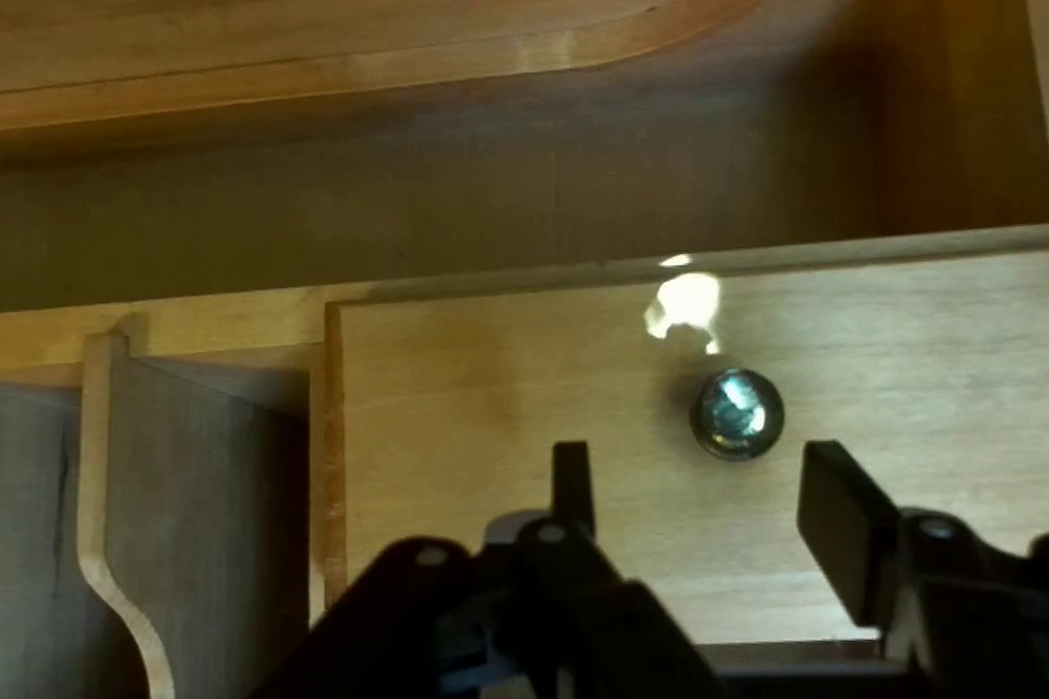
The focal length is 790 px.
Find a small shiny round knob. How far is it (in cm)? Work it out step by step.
Pixel: (739, 404)
Opposite edges: (691, 414), (784, 414)
Size in the image = 784 - 691 = 93 px
Physical size ~ 2.2 cm
Depth = focal length * physical size / size in the image = 790 * 2.2 / 93 = 18.7 cm
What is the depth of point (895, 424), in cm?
19.4
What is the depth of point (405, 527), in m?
0.199
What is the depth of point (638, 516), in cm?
19.5
